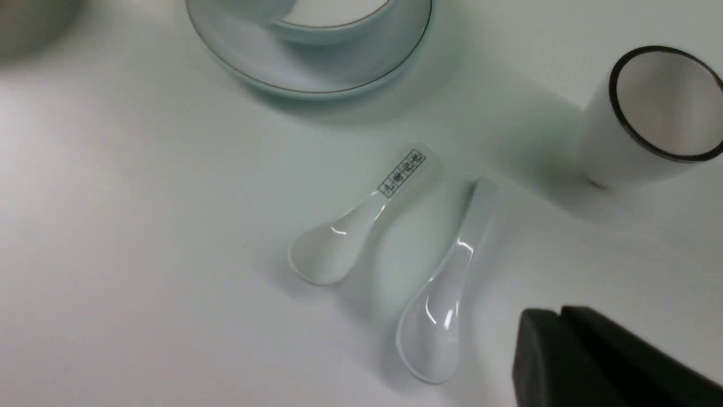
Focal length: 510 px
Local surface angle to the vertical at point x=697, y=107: 43°
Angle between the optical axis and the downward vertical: 22°
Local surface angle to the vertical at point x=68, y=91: 90°
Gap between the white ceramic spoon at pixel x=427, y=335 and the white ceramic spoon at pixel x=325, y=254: 2.9 centimetres
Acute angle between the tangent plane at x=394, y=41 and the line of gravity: 79°
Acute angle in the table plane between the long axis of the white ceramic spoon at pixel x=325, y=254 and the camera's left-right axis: 47°
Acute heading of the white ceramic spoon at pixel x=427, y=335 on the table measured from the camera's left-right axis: 72°
